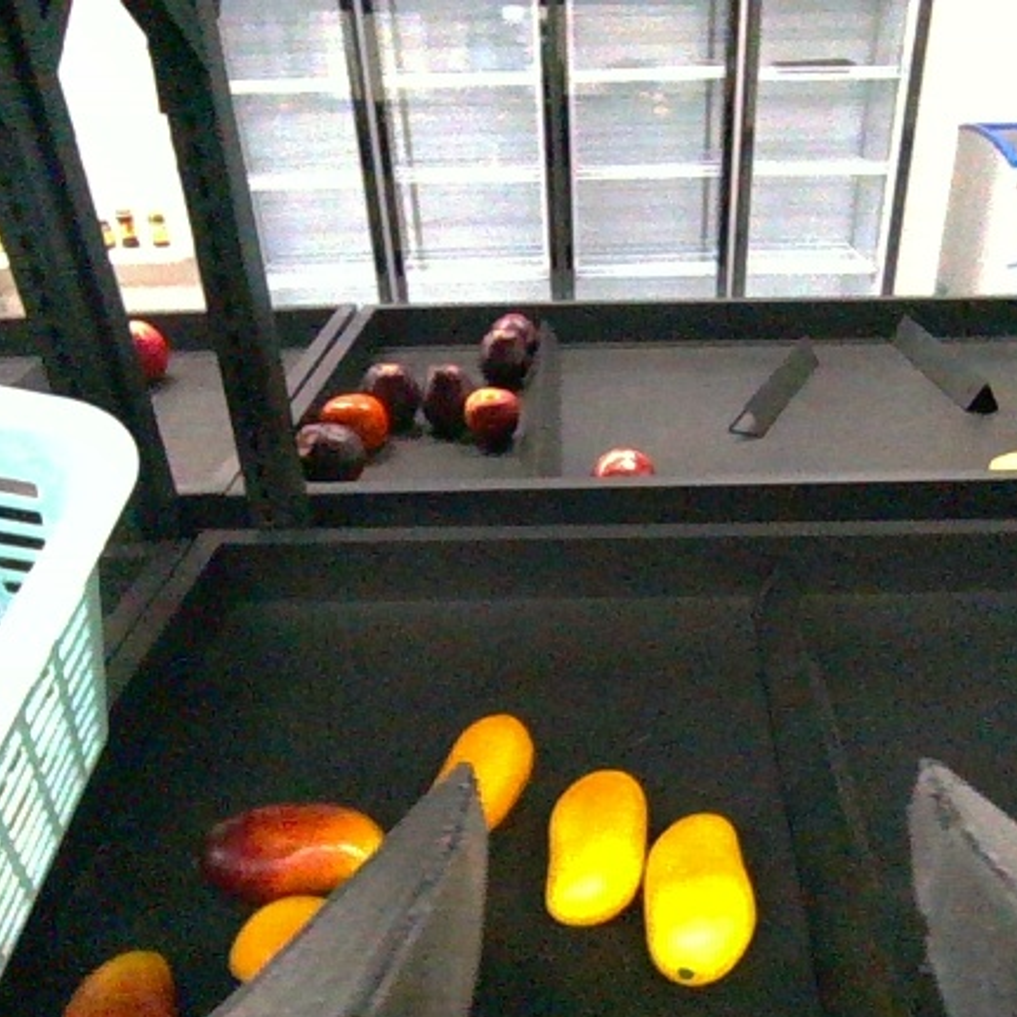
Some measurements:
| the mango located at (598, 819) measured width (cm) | 6.0 |
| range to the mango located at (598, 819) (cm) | 60.8 |
